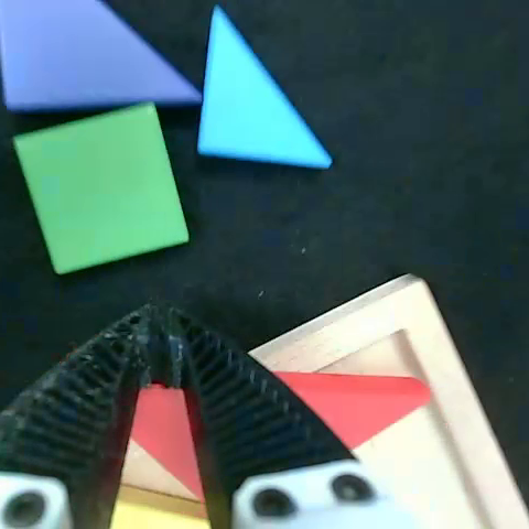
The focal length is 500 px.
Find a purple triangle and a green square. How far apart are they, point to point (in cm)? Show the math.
Purple triangle: pixel (74, 56), depth ≈ 12.8 cm
Green square: pixel (103, 185), depth ≈ 12.7 cm
Offset in the image plane ≈ 3.4 cm
Depth offset = 12.8 - 12.7 = 0.1 cm
Straight-line distance = √(offset in the image plane² + depth offset²) = √(3.4² + 0.1²) = 3.4 cm
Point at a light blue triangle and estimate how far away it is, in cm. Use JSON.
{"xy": [250, 105], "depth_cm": 13.3}
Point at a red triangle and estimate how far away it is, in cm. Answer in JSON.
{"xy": [349, 398], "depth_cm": 13.8}
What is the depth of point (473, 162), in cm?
14.3
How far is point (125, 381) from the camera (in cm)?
10.4
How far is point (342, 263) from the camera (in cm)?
14.5
